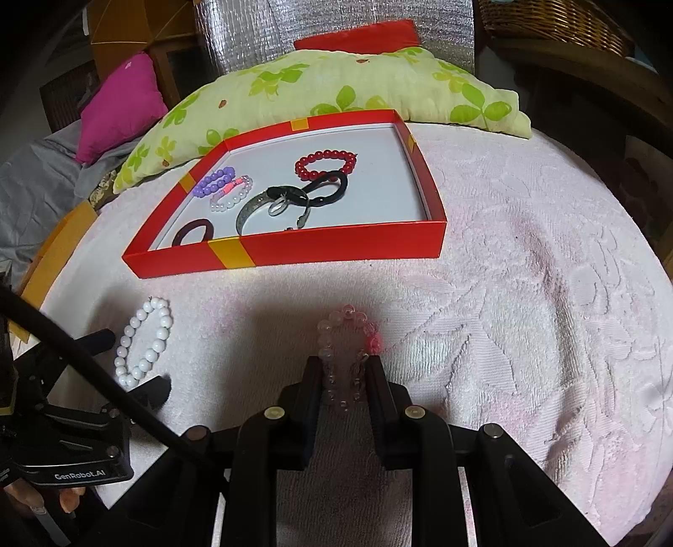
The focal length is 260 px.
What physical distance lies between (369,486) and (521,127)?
0.51m

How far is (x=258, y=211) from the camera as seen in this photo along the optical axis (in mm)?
211

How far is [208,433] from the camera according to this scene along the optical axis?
0.07 m

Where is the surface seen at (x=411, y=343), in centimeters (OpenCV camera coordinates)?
(3.6, 2.4, 12.8)

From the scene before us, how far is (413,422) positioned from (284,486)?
7.2 centimetres

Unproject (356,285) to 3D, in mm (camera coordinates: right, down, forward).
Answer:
(9, -6, 154)

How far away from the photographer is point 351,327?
0.14 metres

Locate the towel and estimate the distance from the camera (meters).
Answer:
(547, 294), 0.132 meters

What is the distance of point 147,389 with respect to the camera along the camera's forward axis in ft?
0.38

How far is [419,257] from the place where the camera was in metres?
0.16

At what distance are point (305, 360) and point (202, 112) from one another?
491 millimetres

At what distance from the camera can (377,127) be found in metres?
0.30

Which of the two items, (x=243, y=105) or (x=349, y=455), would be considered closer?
(x=349, y=455)

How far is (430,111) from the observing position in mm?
310

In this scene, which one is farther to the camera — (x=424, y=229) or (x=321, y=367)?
(x=424, y=229)

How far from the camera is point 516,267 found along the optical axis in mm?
149

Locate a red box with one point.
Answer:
[337,248]

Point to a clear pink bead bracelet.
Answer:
[347,337]

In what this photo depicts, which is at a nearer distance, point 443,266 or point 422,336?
point 422,336

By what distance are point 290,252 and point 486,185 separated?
20.4 cm
